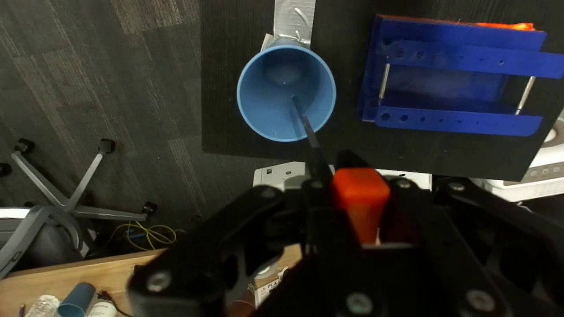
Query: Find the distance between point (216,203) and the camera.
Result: 1595 millimetres
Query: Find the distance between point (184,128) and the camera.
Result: 1404 millimetres
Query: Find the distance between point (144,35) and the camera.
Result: 1227 millimetres
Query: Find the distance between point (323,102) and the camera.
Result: 329 millimetres
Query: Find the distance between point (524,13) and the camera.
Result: 381 millimetres
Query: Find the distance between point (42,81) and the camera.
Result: 1318 millimetres
